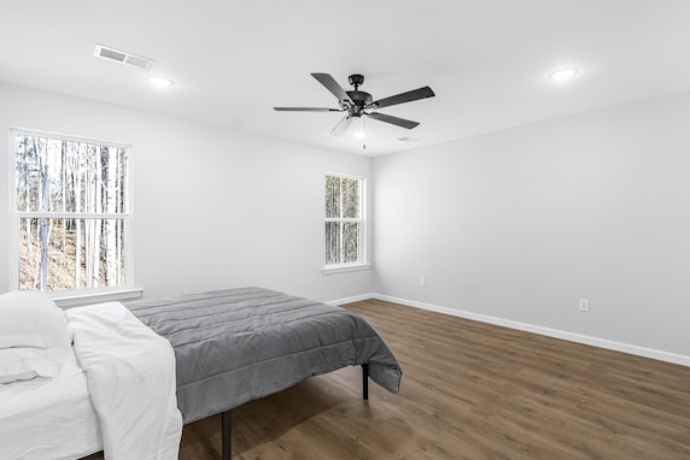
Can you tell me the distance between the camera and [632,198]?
138 inches

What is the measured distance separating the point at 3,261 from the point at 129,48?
2223mm

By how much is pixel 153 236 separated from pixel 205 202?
0.69 metres

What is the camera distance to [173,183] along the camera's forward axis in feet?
13.5

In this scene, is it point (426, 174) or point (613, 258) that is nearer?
point (613, 258)

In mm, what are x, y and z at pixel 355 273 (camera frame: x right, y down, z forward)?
(187, 758, 6065)

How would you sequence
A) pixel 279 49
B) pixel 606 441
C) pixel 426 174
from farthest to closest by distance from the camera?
pixel 426 174
pixel 279 49
pixel 606 441

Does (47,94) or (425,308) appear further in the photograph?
(425,308)

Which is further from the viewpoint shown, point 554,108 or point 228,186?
point 228,186

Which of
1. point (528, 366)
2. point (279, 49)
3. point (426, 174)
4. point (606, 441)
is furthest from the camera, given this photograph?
point (426, 174)

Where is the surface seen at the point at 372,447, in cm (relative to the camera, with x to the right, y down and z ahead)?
(16, 129, 208)

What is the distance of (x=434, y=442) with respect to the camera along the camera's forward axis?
2.12 metres

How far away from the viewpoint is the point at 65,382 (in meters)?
1.58

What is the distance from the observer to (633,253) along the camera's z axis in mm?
3496

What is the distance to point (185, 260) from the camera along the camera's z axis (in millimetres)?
4182

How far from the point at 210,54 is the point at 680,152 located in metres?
4.26

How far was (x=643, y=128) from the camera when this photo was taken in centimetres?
343

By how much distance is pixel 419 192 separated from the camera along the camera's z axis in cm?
555

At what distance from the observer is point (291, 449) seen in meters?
2.08

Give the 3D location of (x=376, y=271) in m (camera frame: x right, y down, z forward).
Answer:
(0.58, 0.75, 6.30)

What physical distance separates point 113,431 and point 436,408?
1944 mm

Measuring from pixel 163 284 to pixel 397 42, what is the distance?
343 centimetres

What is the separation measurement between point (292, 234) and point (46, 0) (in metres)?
3.56
